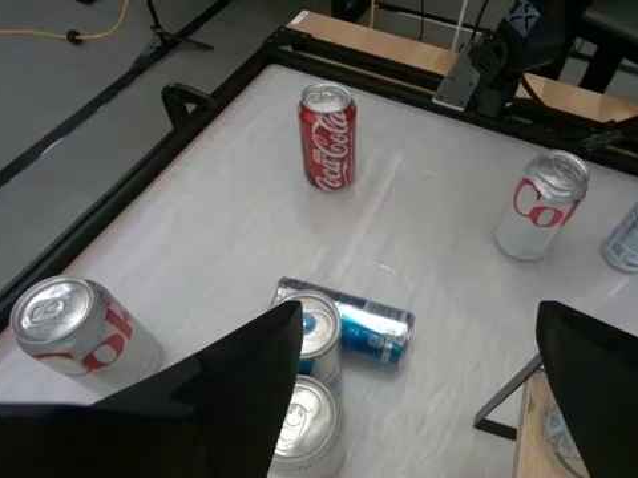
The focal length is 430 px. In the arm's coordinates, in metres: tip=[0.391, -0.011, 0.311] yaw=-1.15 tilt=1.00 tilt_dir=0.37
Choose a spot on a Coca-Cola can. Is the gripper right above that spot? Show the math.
Coca-Cola can: at (327, 133)
Going straight down, the gripper lands: below the picture
Error right in the picture ~ -0.048 m
Error up in the picture ~ 0.324 m
Picture right, in the arm's axes = (cos(yaw), sin(yaw)) = (cos(-1.15), sin(-1.15)) = (0.408, -0.913)
Picture up, in the arm's axes = (-sin(yaw), cos(yaw)) = (0.913, 0.408)
Move = error right * picture right + error up * picture up = -0.048 * (0.408, -0.913) + 0.324 * (0.913, 0.408) = (0.276, 0.176) m
Goal = tip + move = (0.391, -0.011) + (0.276, 0.176) = (0.667, 0.165) m
Length of the move = sqrt(0.276**2 + 0.176**2) = 0.327 m
Lined up (within 0.02 m)? 0.327 >= 0.02, so no
